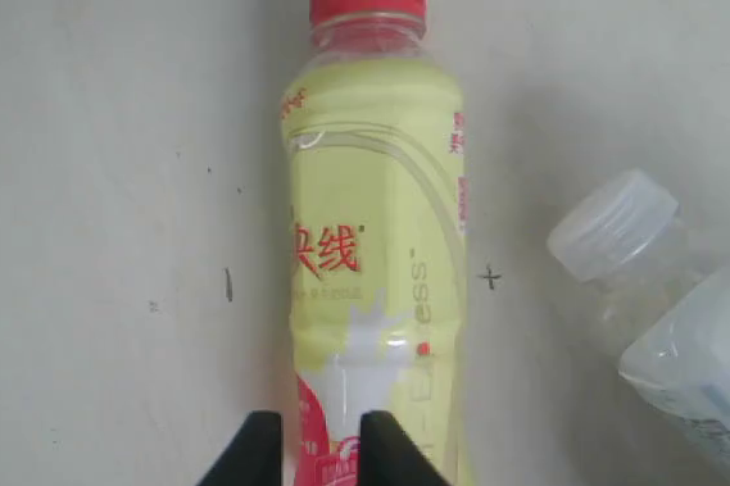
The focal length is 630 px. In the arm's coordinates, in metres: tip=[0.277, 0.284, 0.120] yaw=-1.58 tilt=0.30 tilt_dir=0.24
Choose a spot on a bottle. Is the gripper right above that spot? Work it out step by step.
Bottle: at (379, 255)
Where the gripper would land: (338, 371)
Error right in the image ≈ 0.012 m
Error up in the image ≈ 0.038 m
Image right, in the arm's axes = (cos(yaw), sin(yaw)) = (cos(-1.58), sin(-1.58)) = (-0.009, -1.000)
Image up, in the arm's axes = (-sin(yaw), cos(yaw)) = (1.000, -0.009)
Move = error right × image right + error up × image up = 0.012 × (-0.009, -1.000) + 0.038 × (1.000, -0.009) = (0.038, -0.012) m
Goal = tip + move = (0.277, 0.284) + (0.038, -0.012) = (0.315, 0.272) m
Length of the move = √(0.038² + (-0.012)²) = 0.040 m
Lined up (within 0.02 m)? 0.040 ≥ 0.02, so no
